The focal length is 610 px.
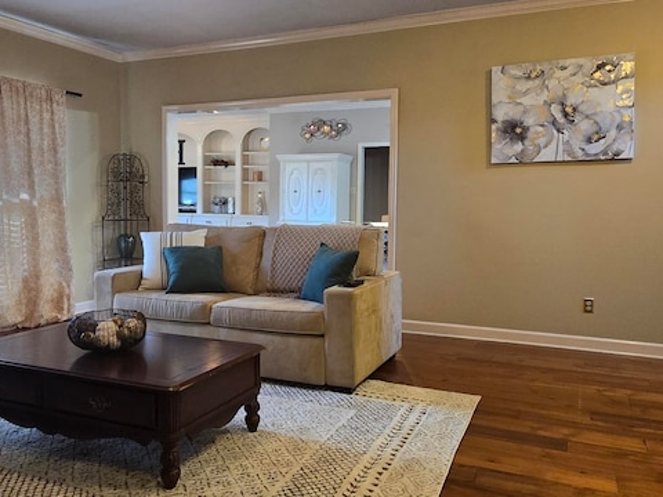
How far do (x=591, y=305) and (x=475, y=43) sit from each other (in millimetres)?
2193

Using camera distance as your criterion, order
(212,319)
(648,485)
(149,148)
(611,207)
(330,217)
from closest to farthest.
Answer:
1. (648,485)
2. (212,319)
3. (611,207)
4. (149,148)
5. (330,217)

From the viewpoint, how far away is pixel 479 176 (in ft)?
16.0

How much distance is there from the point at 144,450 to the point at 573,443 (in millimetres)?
1921

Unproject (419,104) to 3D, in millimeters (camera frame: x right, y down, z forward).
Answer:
(718, -1186, 5061)

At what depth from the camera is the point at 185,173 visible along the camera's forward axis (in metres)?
10.5

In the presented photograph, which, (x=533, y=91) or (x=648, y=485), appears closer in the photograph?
(x=648, y=485)

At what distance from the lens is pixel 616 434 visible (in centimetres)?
296

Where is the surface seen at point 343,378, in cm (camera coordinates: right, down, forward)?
(6, 74, 345)

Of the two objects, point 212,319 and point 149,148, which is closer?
point 212,319

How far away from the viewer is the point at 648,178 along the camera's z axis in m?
4.42

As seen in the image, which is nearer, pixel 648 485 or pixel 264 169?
pixel 648 485

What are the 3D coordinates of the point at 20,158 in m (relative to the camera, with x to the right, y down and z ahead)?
(-2.59, -0.75, 4.99)

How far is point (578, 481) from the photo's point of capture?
8.04 ft

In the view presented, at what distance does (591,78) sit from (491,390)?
2421 millimetres

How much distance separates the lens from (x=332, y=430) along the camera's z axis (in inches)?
115

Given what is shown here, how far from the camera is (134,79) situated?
6173mm

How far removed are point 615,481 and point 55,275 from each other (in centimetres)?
466

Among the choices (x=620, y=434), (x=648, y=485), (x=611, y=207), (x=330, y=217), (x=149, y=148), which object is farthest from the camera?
(x=330, y=217)

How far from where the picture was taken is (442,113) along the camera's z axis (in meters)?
4.99

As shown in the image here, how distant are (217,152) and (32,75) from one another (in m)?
5.25

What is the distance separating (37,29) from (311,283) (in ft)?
11.4

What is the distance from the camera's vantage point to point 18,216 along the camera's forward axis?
5.00 m
